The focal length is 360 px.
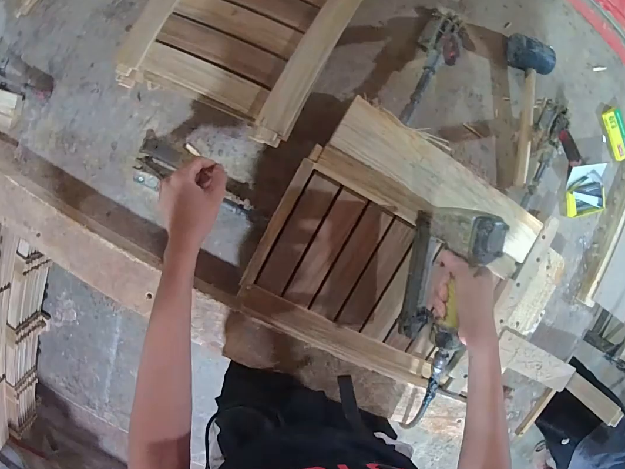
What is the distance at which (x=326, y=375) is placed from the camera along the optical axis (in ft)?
1.981

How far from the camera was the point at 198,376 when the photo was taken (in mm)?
1410

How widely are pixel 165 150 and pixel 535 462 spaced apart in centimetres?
262.4

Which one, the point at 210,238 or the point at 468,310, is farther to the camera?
the point at 210,238

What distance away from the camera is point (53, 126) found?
53.5cm

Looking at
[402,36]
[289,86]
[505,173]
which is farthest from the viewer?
[505,173]

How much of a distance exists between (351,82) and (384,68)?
66mm

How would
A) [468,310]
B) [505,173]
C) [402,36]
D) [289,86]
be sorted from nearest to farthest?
[468,310] < [289,86] < [402,36] < [505,173]

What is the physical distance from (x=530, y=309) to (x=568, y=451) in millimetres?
585

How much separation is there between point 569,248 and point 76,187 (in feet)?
3.382

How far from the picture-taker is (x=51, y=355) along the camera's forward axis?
4.306 feet

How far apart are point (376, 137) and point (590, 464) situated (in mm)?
1014

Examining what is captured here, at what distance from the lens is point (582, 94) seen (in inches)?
23.69

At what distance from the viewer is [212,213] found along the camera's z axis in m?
0.438

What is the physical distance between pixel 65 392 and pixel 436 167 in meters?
1.876

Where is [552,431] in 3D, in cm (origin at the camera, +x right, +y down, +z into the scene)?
(73.2, 60.9, 81.4)

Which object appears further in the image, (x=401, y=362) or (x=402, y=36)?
(x=401, y=362)

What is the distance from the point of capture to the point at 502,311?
0.633 metres

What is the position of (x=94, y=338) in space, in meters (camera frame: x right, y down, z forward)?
(-1.008, 0.455, 1.384)

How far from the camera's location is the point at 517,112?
1.963 ft

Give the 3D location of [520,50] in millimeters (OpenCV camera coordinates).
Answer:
(372, -347, 522)

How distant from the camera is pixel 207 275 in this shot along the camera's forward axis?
0.631m

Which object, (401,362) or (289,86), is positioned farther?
(401,362)
